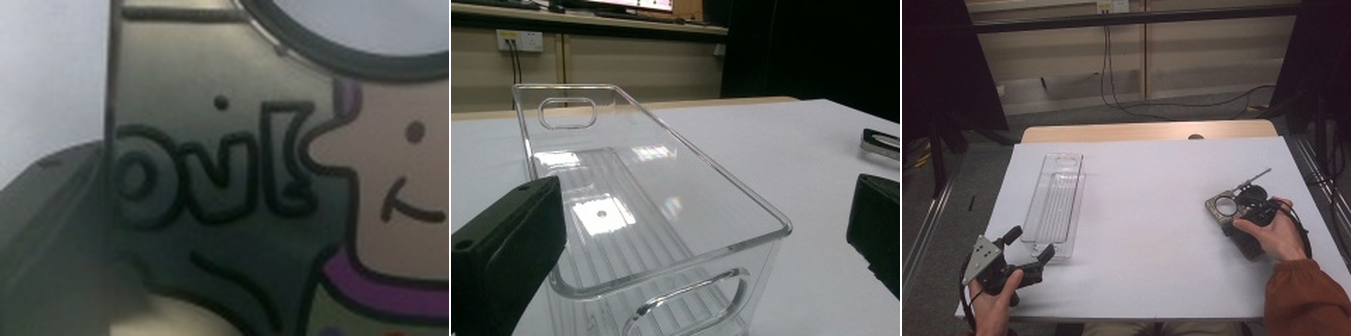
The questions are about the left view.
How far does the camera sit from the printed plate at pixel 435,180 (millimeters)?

73 millimeters

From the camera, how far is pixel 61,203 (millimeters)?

79 millimeters

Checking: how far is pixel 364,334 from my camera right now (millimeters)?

76 millimeters

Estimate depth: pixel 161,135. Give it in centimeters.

7.8 centimeters

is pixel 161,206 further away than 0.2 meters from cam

no

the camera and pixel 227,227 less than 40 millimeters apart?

no

